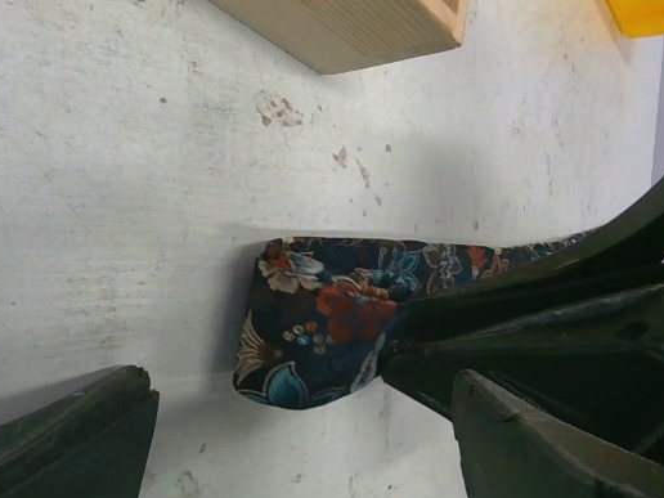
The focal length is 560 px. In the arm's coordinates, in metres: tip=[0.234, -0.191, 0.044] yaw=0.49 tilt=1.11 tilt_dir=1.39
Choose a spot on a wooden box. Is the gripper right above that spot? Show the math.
Wooden box: pixel (346, 35)
Going straight down, the gripper lands at: (267, 373)
Gap right in the image ≈ 0.030 m
Gap up in the image ≈ 0.099 m
Image right, in the arm's axes = (cos(yaw), sin(yaw)) = (cos(0.49), sin(0.49)) = (0.882, 0.471)
Image up, in the arm's axes = (-sin(yaw), cos(yaw)) = (-0.471, 0.882)
Move = gap right × image right + gap up × image up = 0.030 × (0.882, 0.471) + 0.099 × (-0.471, 0.882) = (-0.020, 0.101) m
Target = tip + move = (0.234, -0.191) + (-0.020, 0.101) = (0.214, -0.090) m
Length of the move = √((-0.020)² + 0.101²) = 0.103 m
Lined up (within 0.02 m)? 0.103 ≥ 0.02, so no
